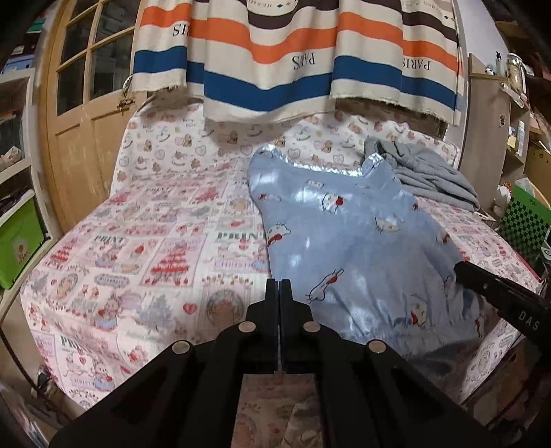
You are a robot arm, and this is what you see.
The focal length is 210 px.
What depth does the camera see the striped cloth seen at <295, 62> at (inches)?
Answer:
14.1
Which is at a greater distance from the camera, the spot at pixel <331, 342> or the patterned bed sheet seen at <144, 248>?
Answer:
patterned bed sheet seen at <144, 248>
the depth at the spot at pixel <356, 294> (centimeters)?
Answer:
14.0
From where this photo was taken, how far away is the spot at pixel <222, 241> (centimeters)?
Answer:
20.5
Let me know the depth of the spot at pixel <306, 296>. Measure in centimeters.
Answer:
14.5
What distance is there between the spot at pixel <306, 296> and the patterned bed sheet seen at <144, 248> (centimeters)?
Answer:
17.1
